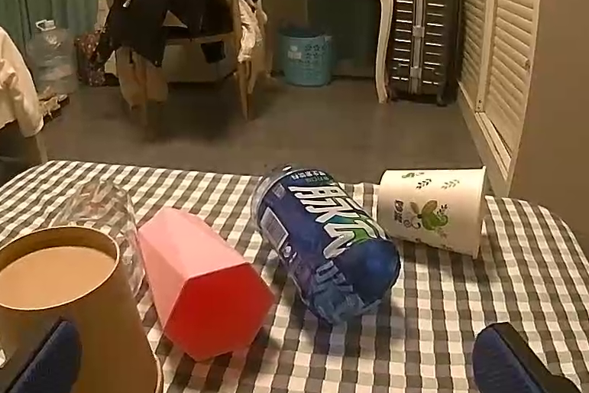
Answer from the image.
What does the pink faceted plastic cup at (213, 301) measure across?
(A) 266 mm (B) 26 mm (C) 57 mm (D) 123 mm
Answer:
C
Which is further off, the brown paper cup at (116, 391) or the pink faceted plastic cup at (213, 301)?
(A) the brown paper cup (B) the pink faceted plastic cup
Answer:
B
